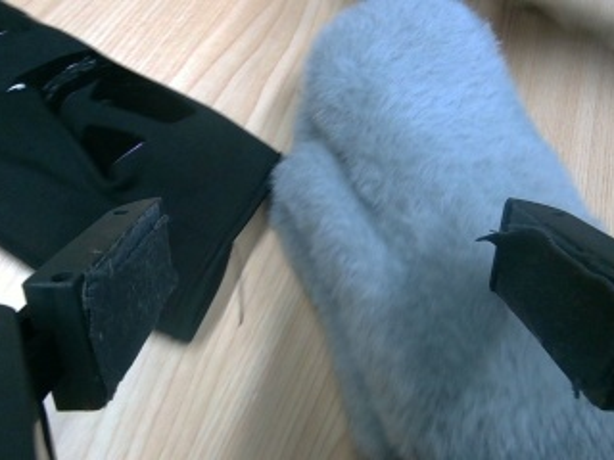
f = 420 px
[INFO] dist the spot at (330, 75) to the spot at (530, 230) (cm): 11.5
[INFO] measured depth of the spot at (578, 275) (cm): 7.4
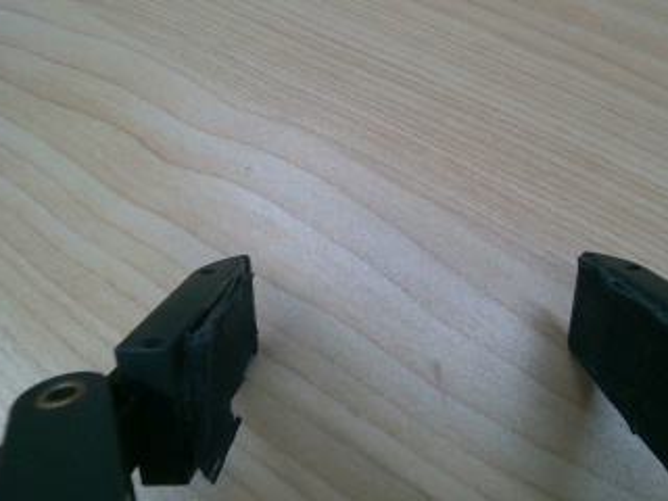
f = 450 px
[INFO] dist the spot at (541, 362) to the spot at (197, 147) (cm): 10.9
[INFO] measured depth of the spot at (117, 28) (cm): 16.3
